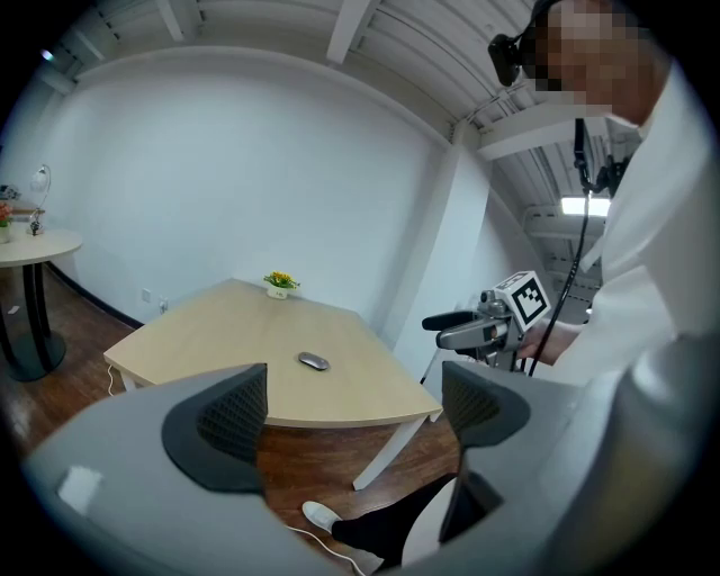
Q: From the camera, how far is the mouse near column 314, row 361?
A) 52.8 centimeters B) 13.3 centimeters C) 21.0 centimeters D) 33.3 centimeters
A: A)
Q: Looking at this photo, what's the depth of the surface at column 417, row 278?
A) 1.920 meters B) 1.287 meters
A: B)
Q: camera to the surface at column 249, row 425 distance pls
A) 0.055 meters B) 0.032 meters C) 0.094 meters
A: A)
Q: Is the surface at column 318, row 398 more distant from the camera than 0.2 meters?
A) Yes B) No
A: A)
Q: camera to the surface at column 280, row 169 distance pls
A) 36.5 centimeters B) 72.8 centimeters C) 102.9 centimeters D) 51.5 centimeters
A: C)
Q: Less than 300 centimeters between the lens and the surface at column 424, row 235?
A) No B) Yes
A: B)
